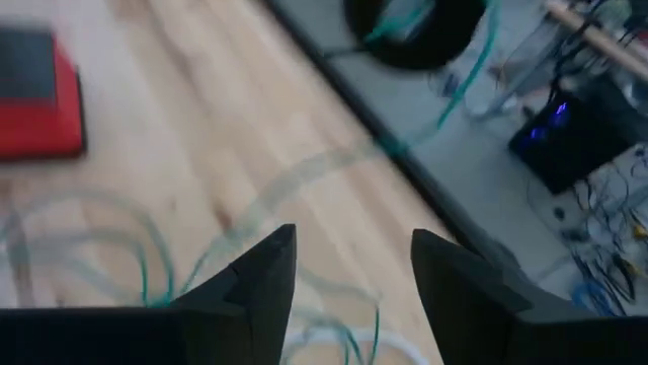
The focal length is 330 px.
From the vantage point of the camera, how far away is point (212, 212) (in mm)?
280

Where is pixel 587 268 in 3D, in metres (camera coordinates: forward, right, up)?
(1.696, 1.370, -0.439)

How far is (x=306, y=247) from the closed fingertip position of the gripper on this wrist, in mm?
190

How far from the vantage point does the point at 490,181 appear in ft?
6.157

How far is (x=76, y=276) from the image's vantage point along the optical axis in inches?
8.48

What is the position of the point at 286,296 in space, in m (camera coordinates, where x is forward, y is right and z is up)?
(0.089, -0.011, -0.030)

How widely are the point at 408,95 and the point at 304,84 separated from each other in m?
1.855

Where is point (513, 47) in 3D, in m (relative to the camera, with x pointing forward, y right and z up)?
(3.456, 2.001, 1.459)

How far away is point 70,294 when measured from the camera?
0.683ft

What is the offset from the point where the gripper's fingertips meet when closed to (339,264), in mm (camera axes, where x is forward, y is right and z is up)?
(187, 2, -54)

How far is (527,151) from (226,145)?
232.5cm

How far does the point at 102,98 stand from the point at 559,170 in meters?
2.385

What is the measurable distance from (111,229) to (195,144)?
110 mm

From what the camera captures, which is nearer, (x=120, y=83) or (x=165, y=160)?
(x=165, y=160)

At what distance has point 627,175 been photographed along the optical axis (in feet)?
6.657

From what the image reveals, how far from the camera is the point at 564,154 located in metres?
1.980

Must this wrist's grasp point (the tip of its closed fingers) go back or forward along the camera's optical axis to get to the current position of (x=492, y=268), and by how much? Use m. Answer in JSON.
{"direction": "back", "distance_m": 0.032}

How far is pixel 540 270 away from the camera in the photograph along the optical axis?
61.18 inches

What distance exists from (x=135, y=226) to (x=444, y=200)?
31.4 centimetres

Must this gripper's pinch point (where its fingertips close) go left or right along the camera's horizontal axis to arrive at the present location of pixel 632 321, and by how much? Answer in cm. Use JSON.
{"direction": "right", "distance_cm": 2.6}

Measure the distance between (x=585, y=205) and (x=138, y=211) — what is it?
2570 millimetres

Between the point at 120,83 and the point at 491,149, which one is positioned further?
the point at 491,149

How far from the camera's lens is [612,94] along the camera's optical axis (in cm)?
185.0

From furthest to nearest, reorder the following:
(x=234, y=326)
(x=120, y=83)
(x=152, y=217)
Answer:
(x=120, y=83) → (x=152, y=217) → (x=234, y=326)

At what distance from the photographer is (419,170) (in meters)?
0.398

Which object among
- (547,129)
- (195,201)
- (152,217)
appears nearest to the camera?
(152,217)

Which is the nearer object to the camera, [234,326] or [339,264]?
[234,326]
